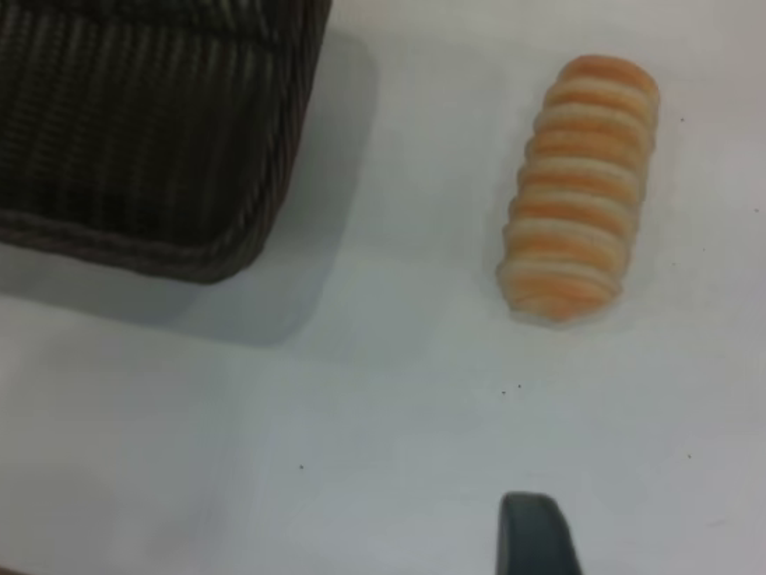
### Teleop here, how wide is the bread at x=577, y=210 so I can set the jaws (millimetres)? Reply in plain English.
Close to 64 millimetres.

### So how long's the bread at x=577, y=210 (millimetres)? Reply in plain English.
My estimate is 143 millimetres.

### What is the distance between the camera and the bread at x=577, y=210 (millimetres)? Reply in plain English.
The bread at x=577, y=210 sits about 421 millimetres away.

